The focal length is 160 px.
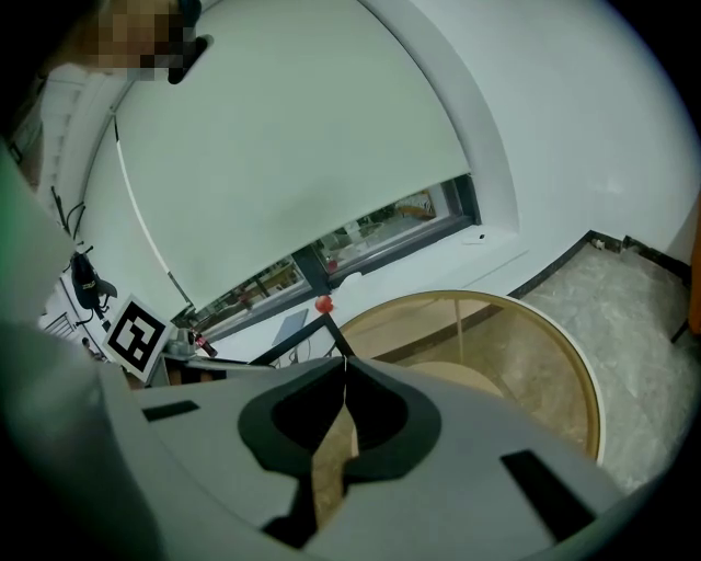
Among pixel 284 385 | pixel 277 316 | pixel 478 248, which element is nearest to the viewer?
pixel 284 385

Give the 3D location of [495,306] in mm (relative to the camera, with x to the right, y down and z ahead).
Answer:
(343, 66, 315)

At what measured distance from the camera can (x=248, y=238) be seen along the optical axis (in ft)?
2.192

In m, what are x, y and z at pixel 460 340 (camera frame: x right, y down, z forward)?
(0.347, 0.194, 0.447)

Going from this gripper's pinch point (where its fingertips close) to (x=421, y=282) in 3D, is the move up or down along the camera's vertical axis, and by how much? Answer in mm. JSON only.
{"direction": "up", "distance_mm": 39}

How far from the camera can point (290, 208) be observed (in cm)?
62.9

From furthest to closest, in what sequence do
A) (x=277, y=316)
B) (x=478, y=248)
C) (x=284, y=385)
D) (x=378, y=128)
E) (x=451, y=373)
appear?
(x=277, y=316)
(x=478, y=248)
(x=378, y=128)
(x=451, y=373)
(x=284, y=385)

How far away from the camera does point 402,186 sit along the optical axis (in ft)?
1.985

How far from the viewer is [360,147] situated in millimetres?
541

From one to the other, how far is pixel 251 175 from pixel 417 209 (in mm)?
2365

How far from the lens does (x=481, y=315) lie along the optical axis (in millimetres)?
359

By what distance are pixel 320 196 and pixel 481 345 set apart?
2.491 ft

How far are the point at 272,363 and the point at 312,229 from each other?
1.875 feet

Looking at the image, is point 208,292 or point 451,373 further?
point 208,292

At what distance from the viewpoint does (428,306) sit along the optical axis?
1.463 feet

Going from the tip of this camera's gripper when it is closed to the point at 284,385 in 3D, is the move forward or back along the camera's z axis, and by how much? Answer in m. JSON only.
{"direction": "back", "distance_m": 0.044}

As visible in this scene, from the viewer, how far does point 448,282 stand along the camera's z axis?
56.6cm

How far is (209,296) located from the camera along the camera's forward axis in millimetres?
785

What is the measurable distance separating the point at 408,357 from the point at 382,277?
0.361m

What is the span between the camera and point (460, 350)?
0.454 meters

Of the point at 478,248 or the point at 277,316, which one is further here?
the point at 277,316

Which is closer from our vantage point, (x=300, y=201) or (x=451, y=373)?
(x=451, y=373)

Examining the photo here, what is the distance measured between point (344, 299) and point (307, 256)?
0.281 meters

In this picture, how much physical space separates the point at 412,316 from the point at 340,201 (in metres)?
0.503

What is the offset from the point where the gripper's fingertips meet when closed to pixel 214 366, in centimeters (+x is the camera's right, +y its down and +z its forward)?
(-13.8, 4.1, 2.8)

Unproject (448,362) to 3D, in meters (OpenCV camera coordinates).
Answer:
(0.326, 0.277, 0.467)

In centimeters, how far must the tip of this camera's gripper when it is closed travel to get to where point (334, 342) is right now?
15.1
